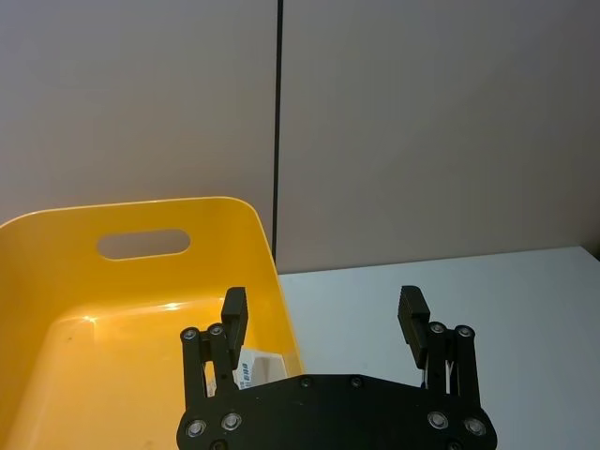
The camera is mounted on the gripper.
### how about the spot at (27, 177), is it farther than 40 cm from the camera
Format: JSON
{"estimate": false}

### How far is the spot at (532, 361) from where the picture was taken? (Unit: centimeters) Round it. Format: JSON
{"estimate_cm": 36}

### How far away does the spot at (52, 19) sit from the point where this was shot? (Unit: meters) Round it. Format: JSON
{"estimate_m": 0.24}

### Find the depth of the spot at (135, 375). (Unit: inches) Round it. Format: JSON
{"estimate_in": 12}

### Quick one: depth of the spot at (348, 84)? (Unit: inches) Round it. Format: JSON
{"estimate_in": 12}

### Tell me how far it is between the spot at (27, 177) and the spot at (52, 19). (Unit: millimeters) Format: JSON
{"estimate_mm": 129}

